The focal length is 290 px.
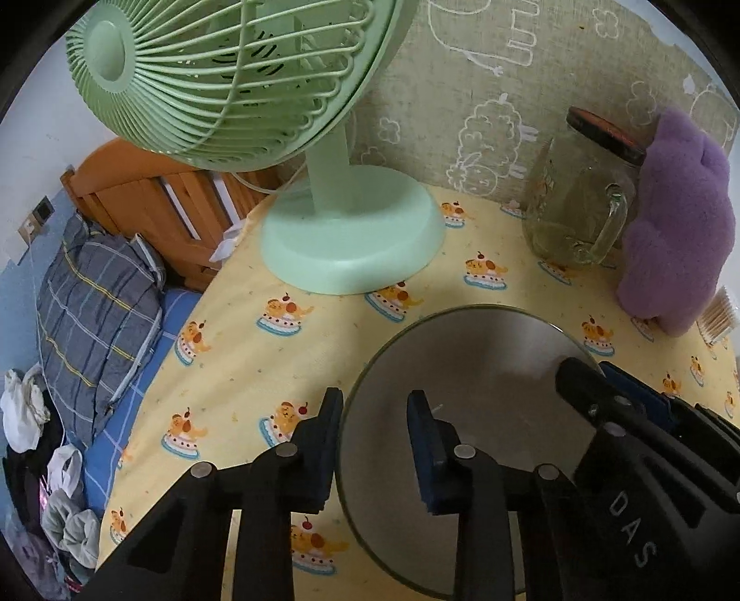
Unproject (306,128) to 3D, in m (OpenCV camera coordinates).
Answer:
(-0.028, -0.081, 0.096)

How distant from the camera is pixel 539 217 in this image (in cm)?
20.9

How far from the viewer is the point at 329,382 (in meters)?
0.178

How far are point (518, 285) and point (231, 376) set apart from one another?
23.3 centimetres

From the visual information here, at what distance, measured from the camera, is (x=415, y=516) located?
109 mm

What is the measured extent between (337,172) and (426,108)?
0.127 meters

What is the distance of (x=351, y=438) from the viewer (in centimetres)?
10.1

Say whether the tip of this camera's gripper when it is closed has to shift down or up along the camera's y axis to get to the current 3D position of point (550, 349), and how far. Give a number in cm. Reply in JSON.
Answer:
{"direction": "up", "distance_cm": 2.2}

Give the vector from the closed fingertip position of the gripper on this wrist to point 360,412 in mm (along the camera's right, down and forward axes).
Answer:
(-4, 0, -24)

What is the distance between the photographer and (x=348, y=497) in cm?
8.6

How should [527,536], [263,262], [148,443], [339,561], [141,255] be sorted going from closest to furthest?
1. [527,536]
2. [339,561]
3. [148,443]
4. [263,262]
5. [141,255]

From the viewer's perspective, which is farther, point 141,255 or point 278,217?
point 141,255

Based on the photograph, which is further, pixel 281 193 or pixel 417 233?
pixel 281 193

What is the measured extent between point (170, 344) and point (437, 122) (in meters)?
0.661

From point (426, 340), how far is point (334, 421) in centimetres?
5.4

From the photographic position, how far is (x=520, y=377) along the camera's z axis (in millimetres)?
133

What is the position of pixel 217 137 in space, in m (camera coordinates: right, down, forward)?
(-0.065, -0.077, 0.087)

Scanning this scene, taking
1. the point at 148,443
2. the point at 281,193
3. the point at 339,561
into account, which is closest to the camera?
the point at 339,561

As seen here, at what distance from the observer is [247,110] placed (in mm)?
75

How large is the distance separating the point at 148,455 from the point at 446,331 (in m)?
0.223

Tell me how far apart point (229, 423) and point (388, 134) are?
1.013 feet

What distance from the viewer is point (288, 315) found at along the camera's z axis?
0.205 metres

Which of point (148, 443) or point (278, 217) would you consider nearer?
point (148, 443)

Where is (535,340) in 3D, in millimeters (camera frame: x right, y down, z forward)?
(79, 9, 123)

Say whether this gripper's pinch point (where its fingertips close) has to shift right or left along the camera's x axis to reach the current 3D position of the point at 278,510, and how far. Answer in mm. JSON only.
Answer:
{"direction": "left", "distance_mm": 22}

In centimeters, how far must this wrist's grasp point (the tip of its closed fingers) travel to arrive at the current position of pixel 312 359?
7.0

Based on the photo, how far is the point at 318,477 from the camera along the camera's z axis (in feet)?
0.233
